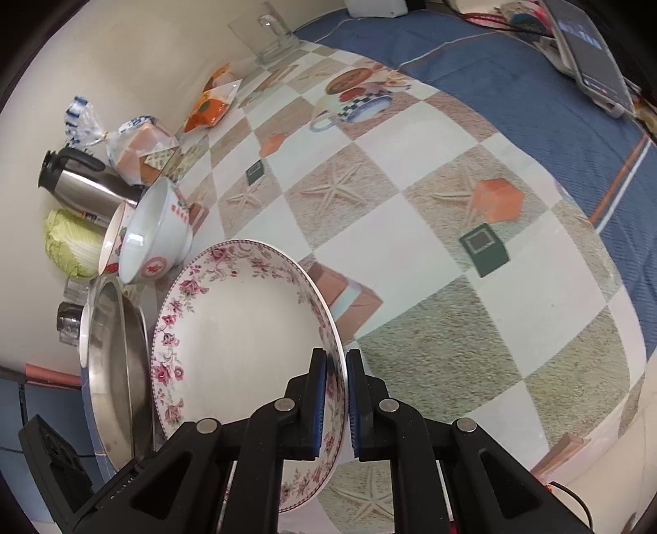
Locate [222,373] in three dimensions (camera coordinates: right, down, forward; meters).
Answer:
(-0.082, 0.062, 0.168)

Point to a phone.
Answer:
(592, 54)

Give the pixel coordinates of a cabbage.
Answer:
(69,242)

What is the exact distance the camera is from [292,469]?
11.9cm

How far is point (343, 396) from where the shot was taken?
0.102 metres

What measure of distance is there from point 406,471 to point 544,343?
94 mm

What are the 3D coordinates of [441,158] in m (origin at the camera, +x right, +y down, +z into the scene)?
(0.067, -0.081, 0.130)

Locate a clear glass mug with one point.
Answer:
(267,33)

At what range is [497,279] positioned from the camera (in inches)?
4.13

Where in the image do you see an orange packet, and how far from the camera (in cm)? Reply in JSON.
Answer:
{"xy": [210, 102], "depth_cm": 25.8}

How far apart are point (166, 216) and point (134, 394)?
148 millimetres

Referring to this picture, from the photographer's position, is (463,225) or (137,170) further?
(137,170)

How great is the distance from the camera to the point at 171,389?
16.9 centimetres

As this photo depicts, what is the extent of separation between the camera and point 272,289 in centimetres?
15.2

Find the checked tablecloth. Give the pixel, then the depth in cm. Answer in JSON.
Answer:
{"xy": [431, 245], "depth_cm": 12.4}

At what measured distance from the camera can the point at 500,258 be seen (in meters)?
0.106

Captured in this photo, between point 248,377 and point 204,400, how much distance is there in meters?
0.056

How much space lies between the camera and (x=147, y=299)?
256mm

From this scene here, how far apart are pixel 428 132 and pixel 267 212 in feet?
0.433

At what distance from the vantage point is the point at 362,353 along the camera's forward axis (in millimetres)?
128

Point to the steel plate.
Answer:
(111, 369)

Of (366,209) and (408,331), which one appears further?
(366,209)
